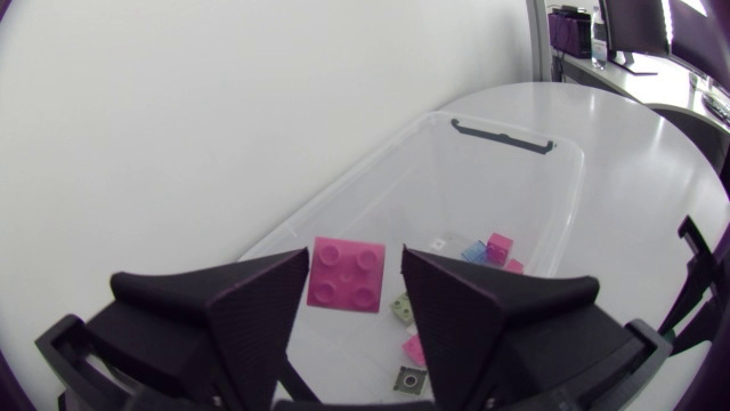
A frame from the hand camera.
What's the distance from my viewpoint to the spot at pixel [302, 183], in centimeters?
Answer: 51 centimetres
Which one is more in the foreground, the spot at pixel [335, 107] or the spot at pixel [406, 329]?
Answer: the spot at pixel [406, 329]
How much distance separates the camera from the spot at pixel [222, 86], in centimeters?
Answer: 35 centimetres
Report the depth value at the spot at pixel [394, 375]. In centimeters, please.
Answer: 23 centimetres
Which object lies further away from the lens, the spot at pixel [303, 357] or the spot at pixel [254, 41]?
Answer: the spot at pixel [254, 41]
For the log: distance between the spot at pixel [303, 357] and the spot at pixel [394, 375], in centimeters?
Answer: 12 centimetres
